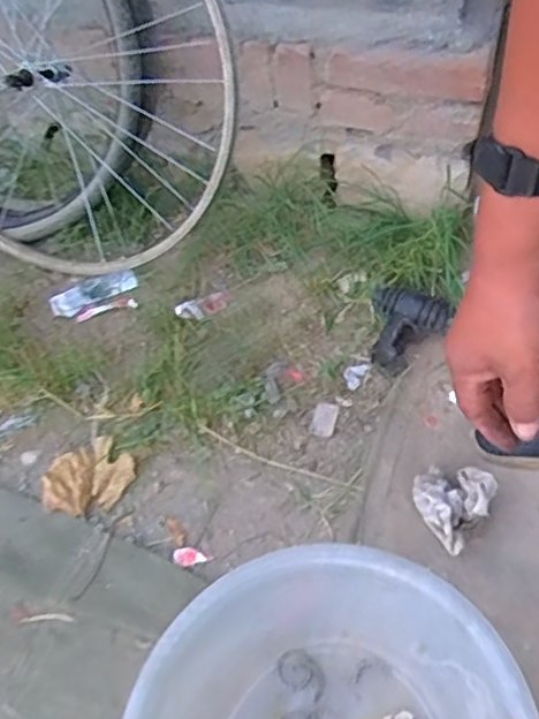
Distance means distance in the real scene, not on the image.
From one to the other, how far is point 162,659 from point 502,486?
42.4 centimetres

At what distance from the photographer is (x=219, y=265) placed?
113.4 centimetres

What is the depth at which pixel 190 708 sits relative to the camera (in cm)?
68.3

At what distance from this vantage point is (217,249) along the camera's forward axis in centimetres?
114.5

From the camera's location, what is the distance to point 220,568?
32.34 inches

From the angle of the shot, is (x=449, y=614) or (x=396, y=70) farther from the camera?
(x=396, y=70)

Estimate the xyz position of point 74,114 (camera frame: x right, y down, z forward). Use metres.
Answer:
(-0.320, -0.405, 1.175)

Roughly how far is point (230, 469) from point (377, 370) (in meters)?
0.233

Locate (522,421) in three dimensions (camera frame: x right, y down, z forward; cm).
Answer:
(16.8, 4.0, 46.4)

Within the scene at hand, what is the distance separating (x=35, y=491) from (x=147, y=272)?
394 mm

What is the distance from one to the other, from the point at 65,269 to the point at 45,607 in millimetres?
557

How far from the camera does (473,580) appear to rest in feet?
2.558

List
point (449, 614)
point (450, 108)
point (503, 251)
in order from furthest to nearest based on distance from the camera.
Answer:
point (450, 108), point (449, 614), point (503, 251)

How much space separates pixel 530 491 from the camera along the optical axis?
0.829 meters

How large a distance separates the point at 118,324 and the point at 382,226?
0.433 metres

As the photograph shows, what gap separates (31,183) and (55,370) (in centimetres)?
45.4

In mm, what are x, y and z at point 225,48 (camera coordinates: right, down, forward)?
(-56, -397, 890)

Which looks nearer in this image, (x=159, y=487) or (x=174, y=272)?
(x=159, y=487)

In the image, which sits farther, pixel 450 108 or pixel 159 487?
pixel 450 108

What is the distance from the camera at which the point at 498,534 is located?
803 millimetres

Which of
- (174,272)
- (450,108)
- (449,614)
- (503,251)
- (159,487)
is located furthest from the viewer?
(174,272)

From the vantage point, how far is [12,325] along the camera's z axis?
1081mm

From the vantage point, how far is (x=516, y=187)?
0.385 meters
